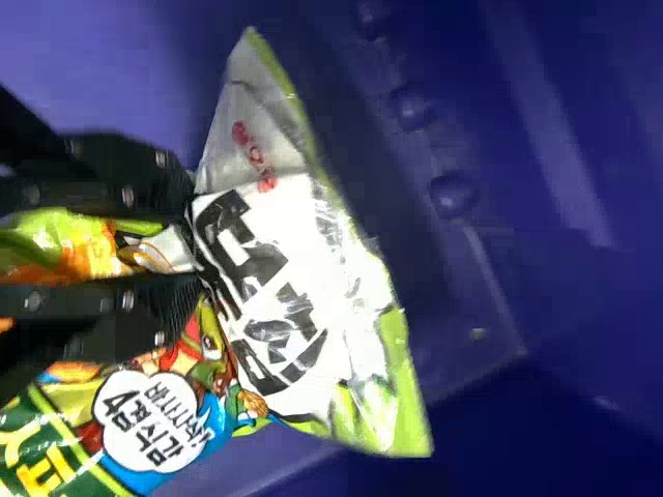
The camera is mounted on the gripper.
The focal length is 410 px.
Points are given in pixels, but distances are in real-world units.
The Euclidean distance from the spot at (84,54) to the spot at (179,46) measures 4.4 centimeters.
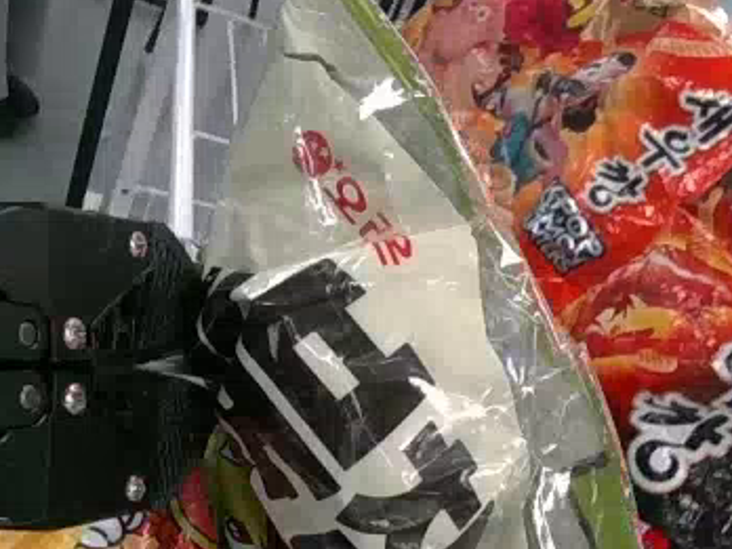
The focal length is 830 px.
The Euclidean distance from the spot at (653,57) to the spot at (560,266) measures 11.7 centimeters.
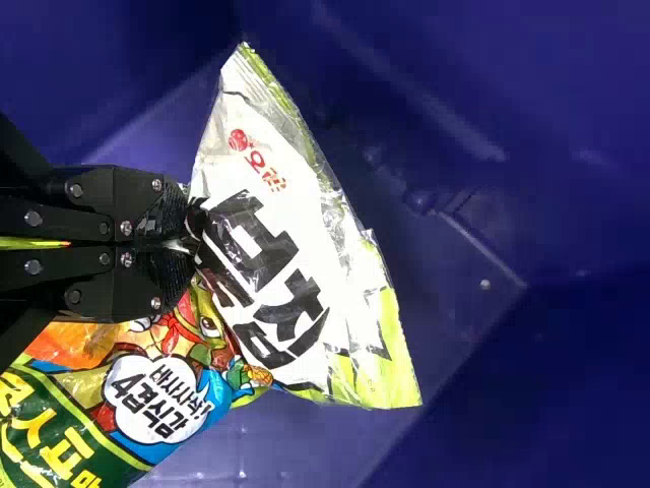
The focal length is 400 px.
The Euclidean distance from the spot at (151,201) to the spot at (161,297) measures 3.1 centimeters.
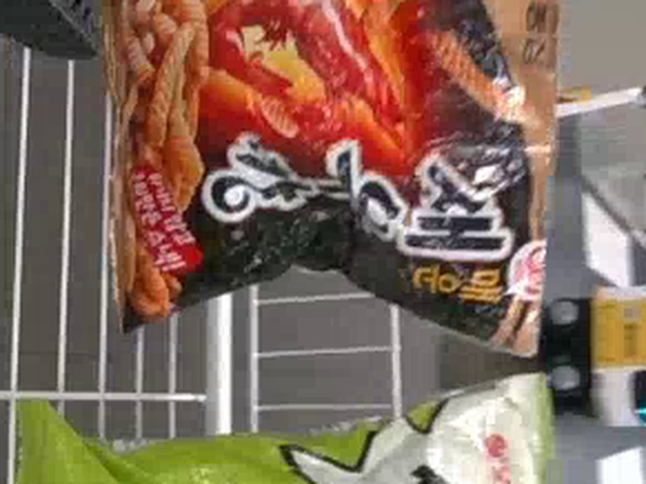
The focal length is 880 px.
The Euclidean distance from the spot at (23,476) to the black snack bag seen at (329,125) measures 17.3 centimeters.
